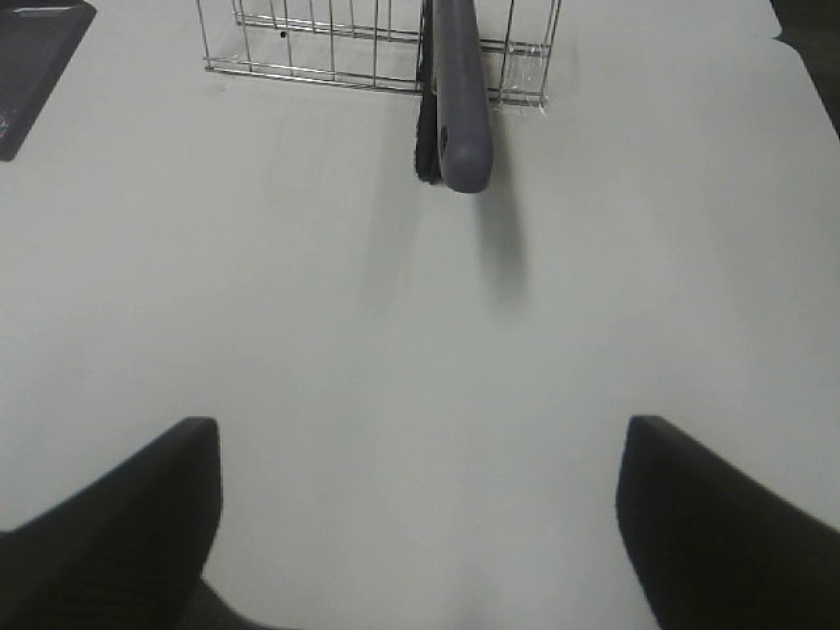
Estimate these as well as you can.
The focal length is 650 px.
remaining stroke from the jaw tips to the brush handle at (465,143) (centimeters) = 21.8
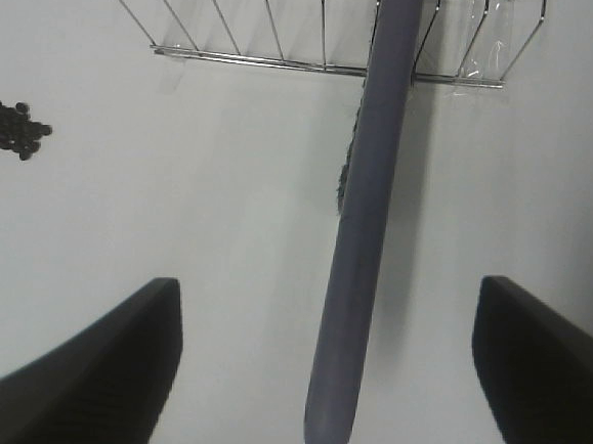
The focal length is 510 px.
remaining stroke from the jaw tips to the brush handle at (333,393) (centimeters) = 11.6
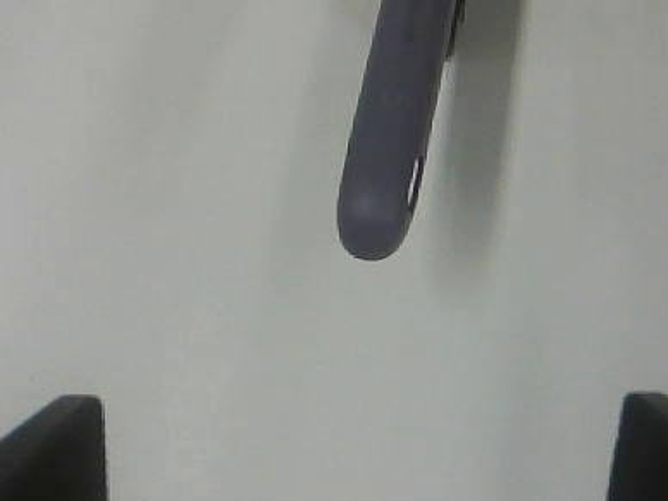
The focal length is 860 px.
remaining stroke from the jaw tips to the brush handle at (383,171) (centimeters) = 18.4
